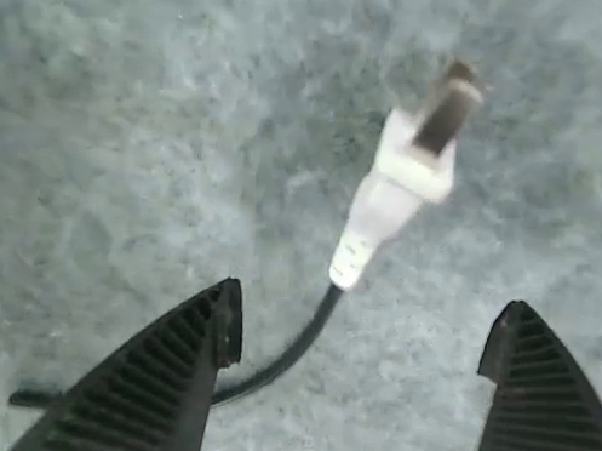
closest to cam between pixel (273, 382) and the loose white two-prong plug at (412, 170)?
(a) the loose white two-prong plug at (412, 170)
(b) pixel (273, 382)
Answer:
a
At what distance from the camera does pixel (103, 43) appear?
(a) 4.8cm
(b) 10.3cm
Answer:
b
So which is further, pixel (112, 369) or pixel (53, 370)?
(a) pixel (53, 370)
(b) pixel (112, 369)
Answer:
a
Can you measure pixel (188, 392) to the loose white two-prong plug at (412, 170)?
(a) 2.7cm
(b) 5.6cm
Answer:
b
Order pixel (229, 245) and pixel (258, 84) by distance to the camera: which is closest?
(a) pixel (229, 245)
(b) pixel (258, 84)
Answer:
b
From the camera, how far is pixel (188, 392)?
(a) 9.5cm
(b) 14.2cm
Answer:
a
